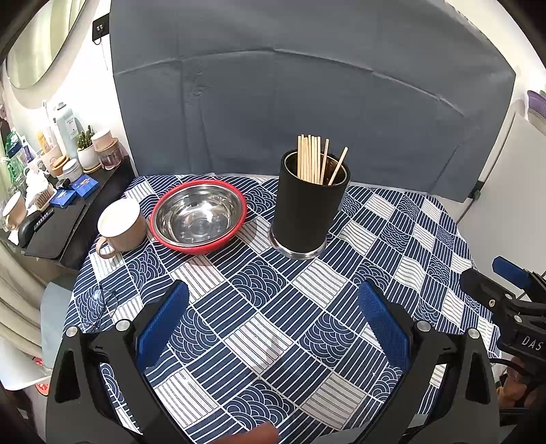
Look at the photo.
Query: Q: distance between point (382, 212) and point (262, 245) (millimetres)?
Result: 327 millimeters
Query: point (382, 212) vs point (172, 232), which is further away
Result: point (382, 212)
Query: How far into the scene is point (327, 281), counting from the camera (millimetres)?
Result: 353 millimeters
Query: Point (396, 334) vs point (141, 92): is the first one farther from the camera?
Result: nope
